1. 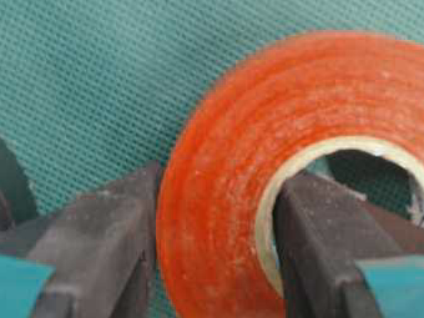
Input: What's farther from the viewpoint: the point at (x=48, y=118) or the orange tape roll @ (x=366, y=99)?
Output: point at (x=48, y=118)
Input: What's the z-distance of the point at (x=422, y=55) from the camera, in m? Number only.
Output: 0.134
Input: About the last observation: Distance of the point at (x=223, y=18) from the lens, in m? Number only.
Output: 0.157
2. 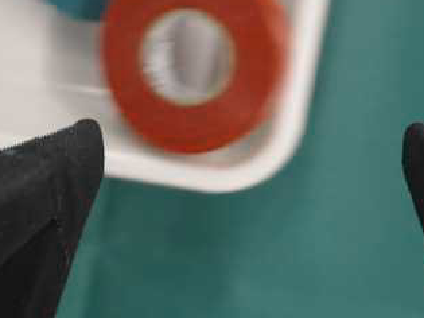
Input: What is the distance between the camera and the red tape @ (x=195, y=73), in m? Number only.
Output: 0.370
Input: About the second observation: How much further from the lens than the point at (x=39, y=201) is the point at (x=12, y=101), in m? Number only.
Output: 0.233
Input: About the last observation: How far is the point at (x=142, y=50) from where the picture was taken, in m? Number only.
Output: 0.328
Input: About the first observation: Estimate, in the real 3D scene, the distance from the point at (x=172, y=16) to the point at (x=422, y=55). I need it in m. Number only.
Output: 0.050
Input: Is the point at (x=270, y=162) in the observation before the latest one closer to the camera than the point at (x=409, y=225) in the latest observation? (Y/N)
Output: Y
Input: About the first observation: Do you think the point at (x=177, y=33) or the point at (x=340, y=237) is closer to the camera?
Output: point at (x=340, y=237)
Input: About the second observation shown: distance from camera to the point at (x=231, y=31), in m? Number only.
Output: 0.314
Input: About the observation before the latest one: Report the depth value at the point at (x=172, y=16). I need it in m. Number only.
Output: 0.157
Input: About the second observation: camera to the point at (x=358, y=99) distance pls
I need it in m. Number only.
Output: 0.370
